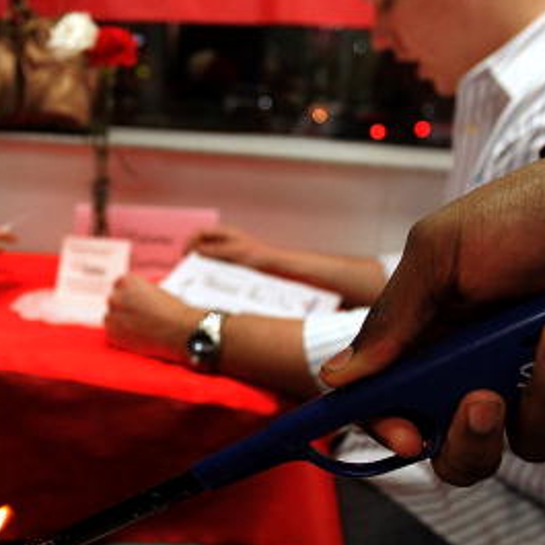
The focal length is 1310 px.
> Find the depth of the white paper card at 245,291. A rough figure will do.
Depth: 152 cm.
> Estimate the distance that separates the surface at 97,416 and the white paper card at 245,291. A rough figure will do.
Around 34 cm, point to point.
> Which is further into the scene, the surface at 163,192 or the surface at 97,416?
the surface at 163,192
